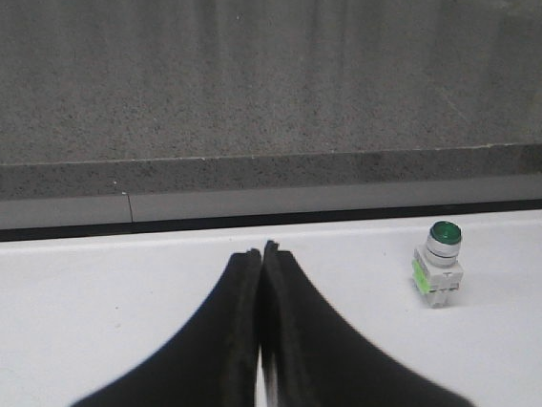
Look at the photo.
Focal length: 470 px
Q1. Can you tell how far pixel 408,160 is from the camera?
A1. 48.0cm

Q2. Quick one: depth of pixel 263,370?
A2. 11.0cm

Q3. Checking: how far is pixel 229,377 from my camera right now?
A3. 6.7cm

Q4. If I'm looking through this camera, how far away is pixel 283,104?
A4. 54.3cm

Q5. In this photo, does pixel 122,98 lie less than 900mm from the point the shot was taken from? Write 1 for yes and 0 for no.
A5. 1

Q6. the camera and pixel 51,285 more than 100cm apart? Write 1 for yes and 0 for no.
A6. 0

